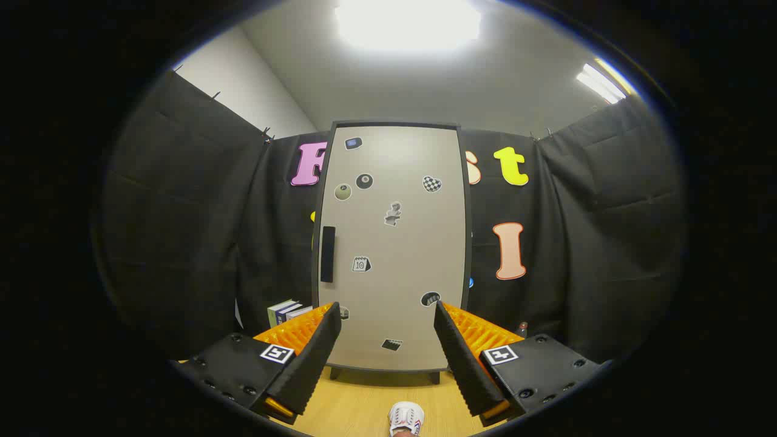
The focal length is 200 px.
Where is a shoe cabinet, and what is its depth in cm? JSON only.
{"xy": [395, 242], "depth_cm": 46.0}
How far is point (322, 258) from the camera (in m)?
0.448
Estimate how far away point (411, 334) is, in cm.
43.2
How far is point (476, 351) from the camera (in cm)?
7.6
